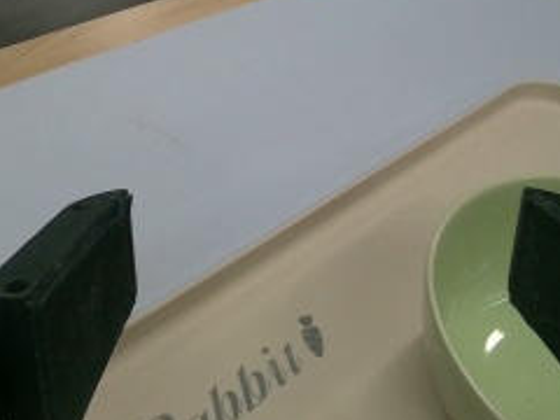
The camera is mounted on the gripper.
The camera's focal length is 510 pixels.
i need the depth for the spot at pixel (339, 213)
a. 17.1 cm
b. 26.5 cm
b
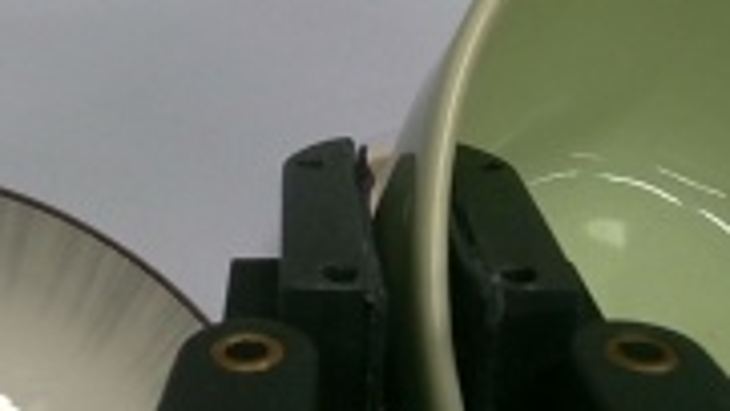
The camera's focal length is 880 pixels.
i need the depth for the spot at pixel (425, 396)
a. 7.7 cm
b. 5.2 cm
a
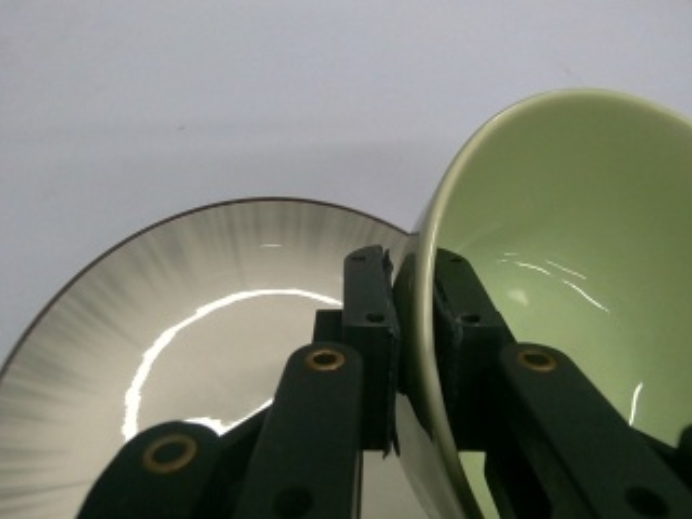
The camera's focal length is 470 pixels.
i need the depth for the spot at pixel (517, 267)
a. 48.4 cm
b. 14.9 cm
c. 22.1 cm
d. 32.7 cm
b
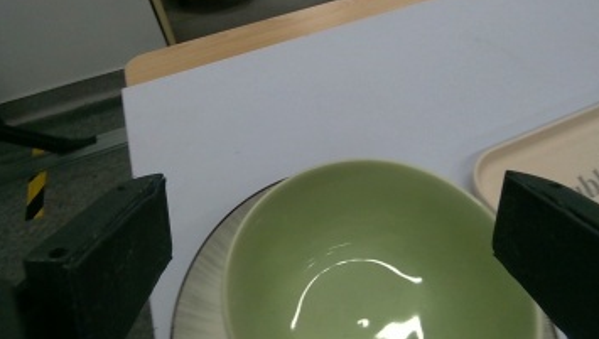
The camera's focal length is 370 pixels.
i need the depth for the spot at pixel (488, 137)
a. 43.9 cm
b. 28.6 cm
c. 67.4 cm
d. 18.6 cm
b
